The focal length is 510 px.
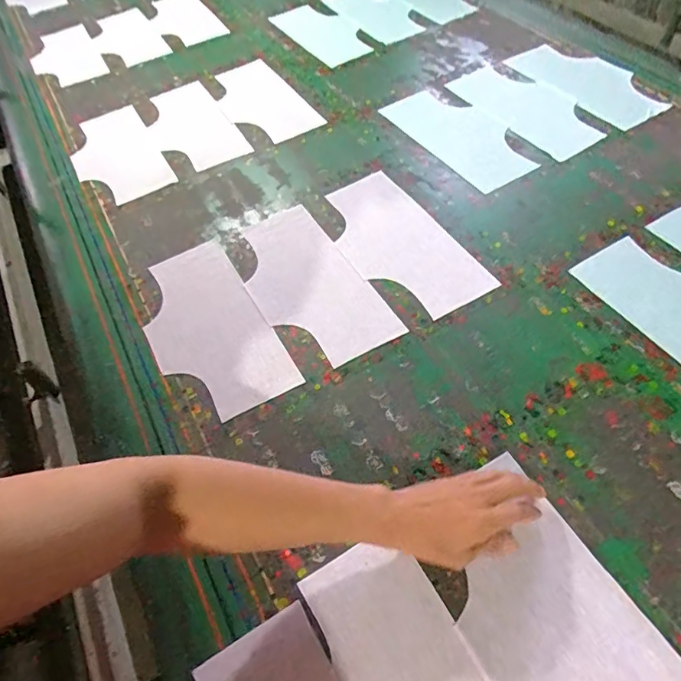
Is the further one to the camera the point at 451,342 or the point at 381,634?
the point at 451,342

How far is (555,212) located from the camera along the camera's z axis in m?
0.785

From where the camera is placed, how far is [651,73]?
101.0cm

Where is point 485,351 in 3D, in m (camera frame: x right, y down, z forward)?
(0.184, 0.014, 0.642)

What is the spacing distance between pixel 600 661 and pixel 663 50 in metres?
1.170

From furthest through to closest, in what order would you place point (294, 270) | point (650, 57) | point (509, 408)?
1. point (650, 57)
2. point (294, 270)
3. point (509, 408)

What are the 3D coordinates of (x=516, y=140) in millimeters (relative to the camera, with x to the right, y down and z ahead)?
(317, -360, 909)

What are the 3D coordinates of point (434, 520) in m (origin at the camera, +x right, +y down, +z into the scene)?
(0.087, 0.168, 0.471)

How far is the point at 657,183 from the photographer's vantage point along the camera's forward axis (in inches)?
31.80

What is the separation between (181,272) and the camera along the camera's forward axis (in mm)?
752

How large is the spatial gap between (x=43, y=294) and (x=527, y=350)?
2.155ft

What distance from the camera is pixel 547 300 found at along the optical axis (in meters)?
0.683

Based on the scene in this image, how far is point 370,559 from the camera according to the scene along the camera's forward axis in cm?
50.9

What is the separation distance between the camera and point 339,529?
46.0 centimetres

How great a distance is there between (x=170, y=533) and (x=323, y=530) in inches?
5.33

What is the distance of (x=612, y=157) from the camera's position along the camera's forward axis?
33.89 inches

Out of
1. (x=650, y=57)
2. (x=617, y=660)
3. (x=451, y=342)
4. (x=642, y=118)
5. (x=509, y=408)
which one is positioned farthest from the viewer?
(x=650, y=57)

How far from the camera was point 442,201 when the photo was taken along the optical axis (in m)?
0.813

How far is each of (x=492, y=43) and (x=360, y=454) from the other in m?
1.034

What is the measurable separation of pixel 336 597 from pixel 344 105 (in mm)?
914

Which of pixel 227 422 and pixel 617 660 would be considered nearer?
pixel 617 660

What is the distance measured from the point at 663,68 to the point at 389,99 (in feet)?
1.823

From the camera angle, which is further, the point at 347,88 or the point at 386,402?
the point at 347,88
